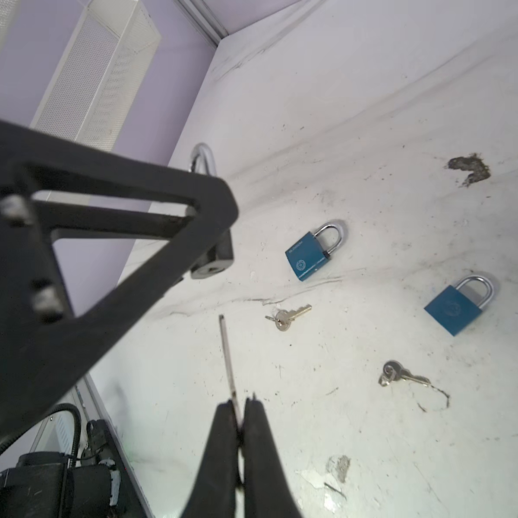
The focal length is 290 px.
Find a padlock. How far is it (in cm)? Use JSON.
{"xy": [450, 308], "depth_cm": 20.5}
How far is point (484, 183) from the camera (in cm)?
22.4
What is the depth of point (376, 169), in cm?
28.9
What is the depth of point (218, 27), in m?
0.65
